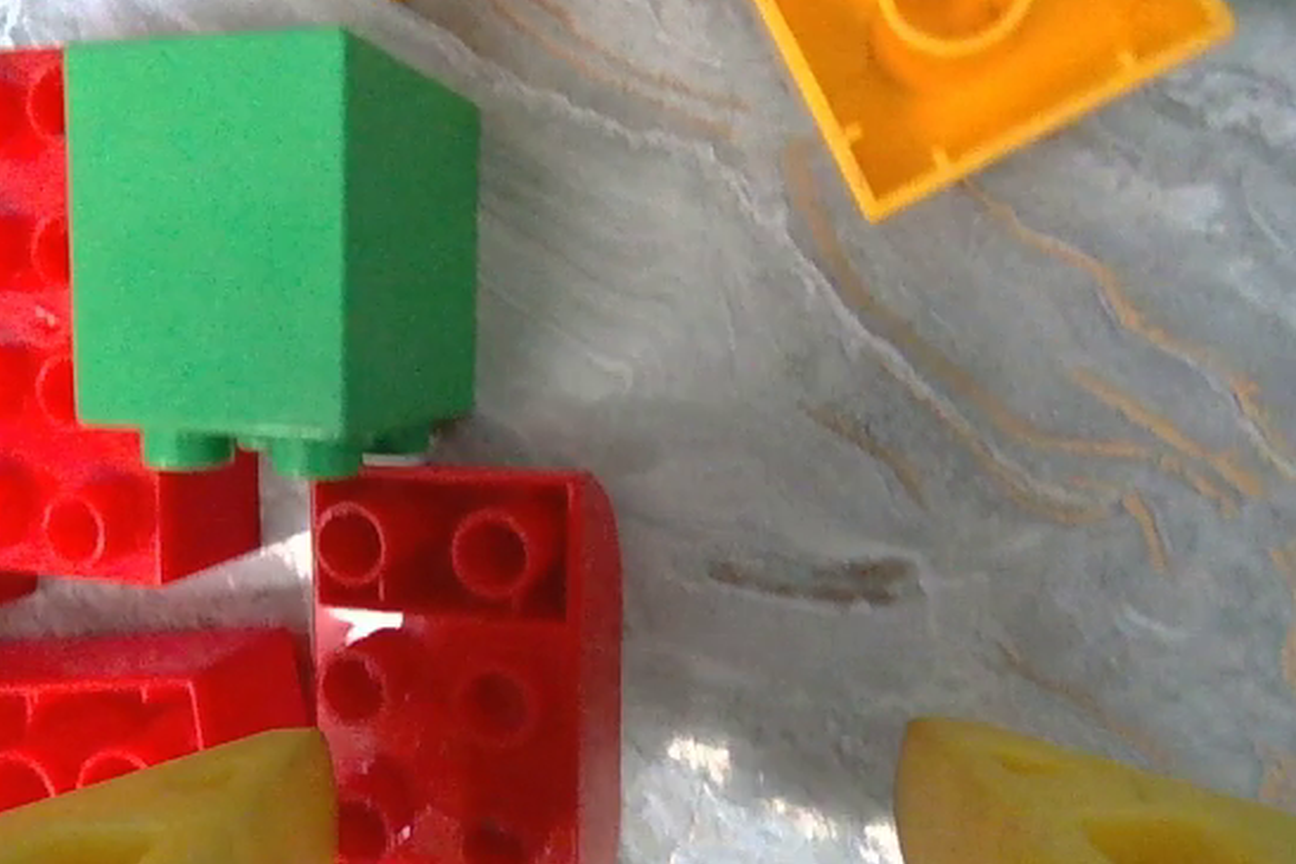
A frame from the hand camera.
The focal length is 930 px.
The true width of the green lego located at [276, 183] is 43 millimetres.
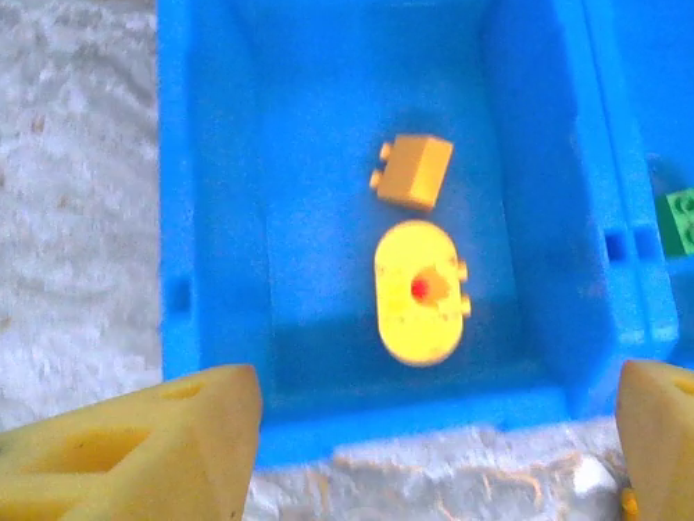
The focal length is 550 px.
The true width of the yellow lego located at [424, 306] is 38 millimetres.
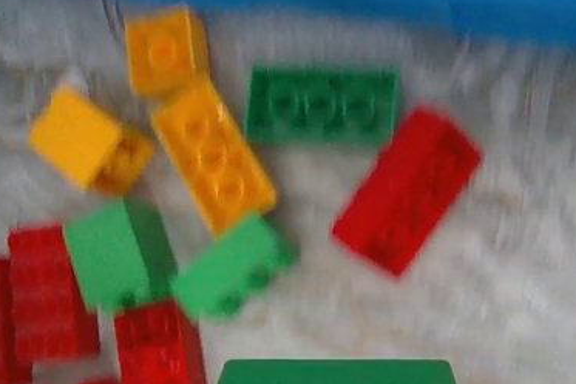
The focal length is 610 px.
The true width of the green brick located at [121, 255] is 41 millimetres.
